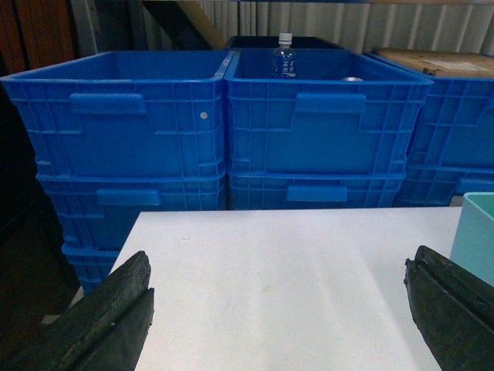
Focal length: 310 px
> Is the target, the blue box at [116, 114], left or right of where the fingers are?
left
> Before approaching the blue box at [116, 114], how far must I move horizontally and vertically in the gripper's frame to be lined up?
left: 8.1 inches, down: 2.5 inches
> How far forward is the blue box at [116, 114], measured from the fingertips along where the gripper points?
approximately 14.9 inches
